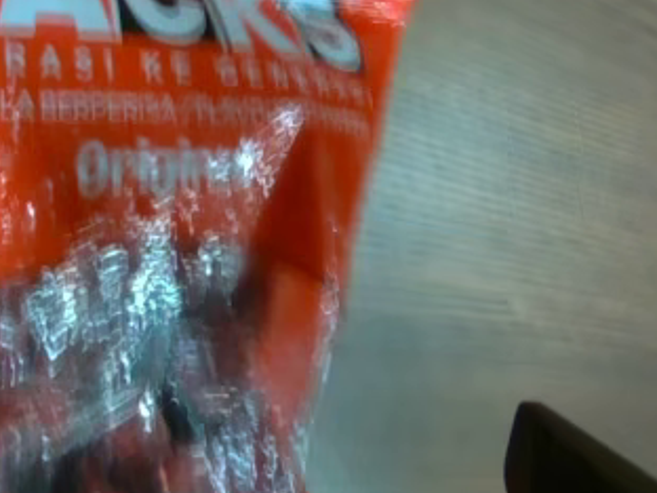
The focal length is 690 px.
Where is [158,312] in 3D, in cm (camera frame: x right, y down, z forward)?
(-2.9, 1.1, 11.3)

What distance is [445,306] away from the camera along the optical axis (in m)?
0.213

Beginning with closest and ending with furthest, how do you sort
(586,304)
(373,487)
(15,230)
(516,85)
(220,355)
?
(15,230) → (220,355) → (516,85) → (373,487) → (586,304)

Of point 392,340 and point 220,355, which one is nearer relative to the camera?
point 220,355

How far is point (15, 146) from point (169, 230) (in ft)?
0.091

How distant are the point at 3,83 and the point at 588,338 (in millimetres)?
225

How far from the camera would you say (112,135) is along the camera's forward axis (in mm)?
104

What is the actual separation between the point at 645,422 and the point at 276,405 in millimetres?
233

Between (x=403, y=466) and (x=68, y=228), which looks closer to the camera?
(x=68, y=228)

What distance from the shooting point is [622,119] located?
0.225 metres

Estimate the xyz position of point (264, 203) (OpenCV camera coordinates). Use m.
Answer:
(-0.012, -0.008, 0.120)

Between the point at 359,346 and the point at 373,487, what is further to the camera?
the point at 373,487

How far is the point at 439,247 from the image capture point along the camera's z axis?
0.202 m

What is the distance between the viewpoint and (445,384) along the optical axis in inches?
8.97

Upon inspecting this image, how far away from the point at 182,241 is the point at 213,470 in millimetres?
42

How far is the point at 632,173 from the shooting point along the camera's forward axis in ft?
0.784

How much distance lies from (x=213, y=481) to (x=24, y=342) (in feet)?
0.140

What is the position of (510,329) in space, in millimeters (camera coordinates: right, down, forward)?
(58, 27, 235)

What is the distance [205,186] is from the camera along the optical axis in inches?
4.43

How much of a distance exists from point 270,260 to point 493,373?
0.138 metres

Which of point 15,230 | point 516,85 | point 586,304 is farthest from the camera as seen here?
point 586,304

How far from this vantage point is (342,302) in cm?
19.0

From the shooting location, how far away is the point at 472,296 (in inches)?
8.58
